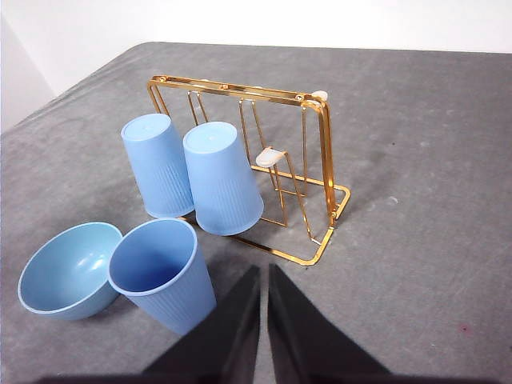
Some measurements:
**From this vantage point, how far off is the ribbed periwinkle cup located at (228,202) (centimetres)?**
38.1 centimetres

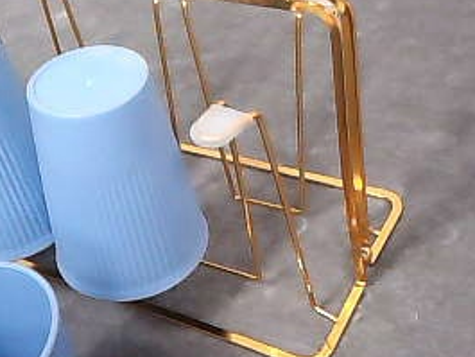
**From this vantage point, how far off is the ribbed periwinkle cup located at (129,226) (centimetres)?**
38.1 centimetres

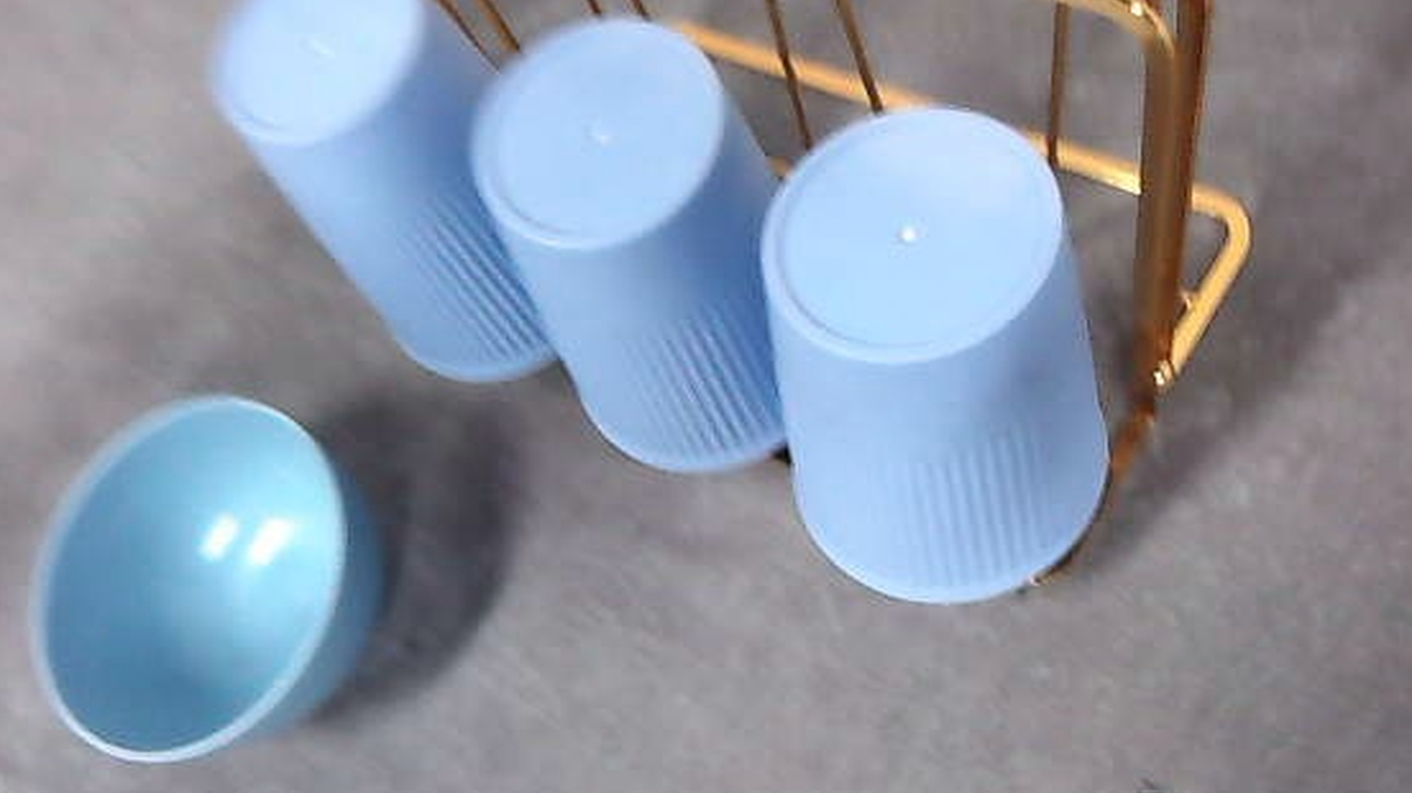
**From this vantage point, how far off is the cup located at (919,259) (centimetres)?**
21.3 centimetres

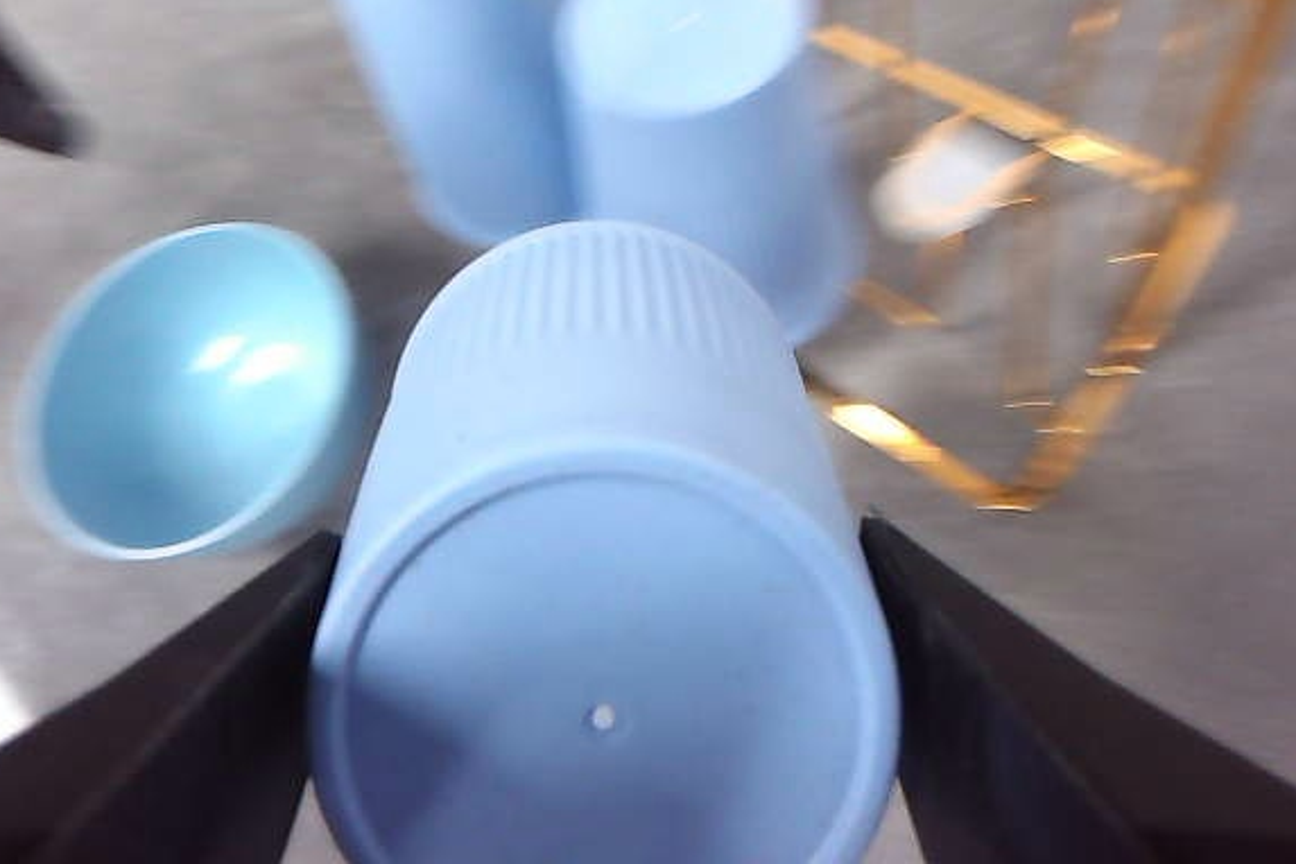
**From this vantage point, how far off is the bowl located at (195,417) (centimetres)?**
36.2 centimetres

